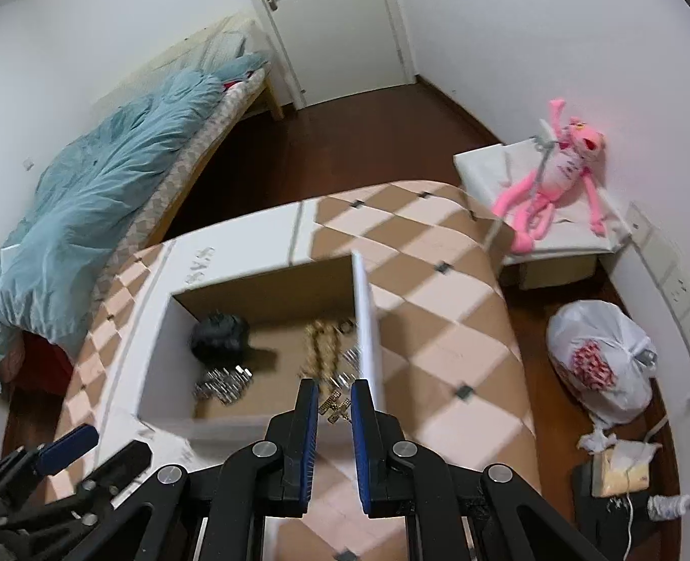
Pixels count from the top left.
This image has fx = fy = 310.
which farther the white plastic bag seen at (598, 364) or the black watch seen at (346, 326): the white plastic bag
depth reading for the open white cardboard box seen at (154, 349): 21.7 cm
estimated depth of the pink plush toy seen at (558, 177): 58.7 cm
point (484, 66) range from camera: 94.0 cm
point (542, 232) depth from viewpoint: 58.6 cm
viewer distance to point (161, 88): 139.6 cm
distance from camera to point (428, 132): 142.0 cm
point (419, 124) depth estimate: 150.1 cm
